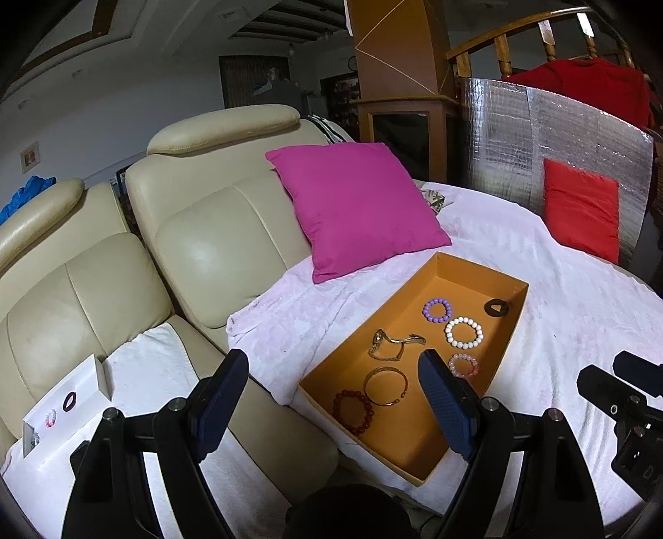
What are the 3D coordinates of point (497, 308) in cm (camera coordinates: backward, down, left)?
(-38.3, 4.1, -29.6)

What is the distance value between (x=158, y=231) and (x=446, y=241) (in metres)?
0.724

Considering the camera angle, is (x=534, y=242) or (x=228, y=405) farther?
(x=534, y=242)

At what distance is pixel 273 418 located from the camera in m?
0.325

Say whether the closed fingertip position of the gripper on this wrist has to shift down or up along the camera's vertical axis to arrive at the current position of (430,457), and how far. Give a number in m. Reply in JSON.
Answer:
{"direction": "down", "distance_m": 0.169}

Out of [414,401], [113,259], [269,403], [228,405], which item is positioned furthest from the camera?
[113,259]

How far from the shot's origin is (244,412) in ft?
1.065

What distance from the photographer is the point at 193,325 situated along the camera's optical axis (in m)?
0.571

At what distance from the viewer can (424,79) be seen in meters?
0.715

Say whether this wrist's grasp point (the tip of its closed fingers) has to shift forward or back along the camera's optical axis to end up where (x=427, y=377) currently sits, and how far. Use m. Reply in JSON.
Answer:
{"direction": "back", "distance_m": 0.031}

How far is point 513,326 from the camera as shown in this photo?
11.99 inches

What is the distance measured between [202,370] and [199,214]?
13.09 inches

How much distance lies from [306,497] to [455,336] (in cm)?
32.3

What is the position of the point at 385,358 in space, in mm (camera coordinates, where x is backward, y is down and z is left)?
(-362, 109, -82)

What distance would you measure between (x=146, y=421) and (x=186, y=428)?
0.67 inches

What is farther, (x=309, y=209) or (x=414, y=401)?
(x=309, y=209)

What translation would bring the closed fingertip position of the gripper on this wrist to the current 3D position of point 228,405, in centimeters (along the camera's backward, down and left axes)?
(4.6, 1.1, 3.9)

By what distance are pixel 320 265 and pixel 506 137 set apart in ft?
3.391

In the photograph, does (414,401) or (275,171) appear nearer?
(414,401)

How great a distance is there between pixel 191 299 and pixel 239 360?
0.467 meters

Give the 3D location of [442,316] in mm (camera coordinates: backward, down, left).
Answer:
(-398, 52, -189)

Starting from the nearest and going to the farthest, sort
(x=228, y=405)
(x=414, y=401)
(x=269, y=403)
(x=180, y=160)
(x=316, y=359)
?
(x=228, y=405) → (x=414, y=401) → (x=269, y=403) → (x=316, y=359) → (x=180, y=160)

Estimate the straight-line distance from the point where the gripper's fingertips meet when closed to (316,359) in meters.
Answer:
0.275

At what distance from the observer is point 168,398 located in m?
0.319

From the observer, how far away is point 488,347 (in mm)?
330

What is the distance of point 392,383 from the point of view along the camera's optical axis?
12.97 inches

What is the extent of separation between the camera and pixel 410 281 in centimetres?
41.5
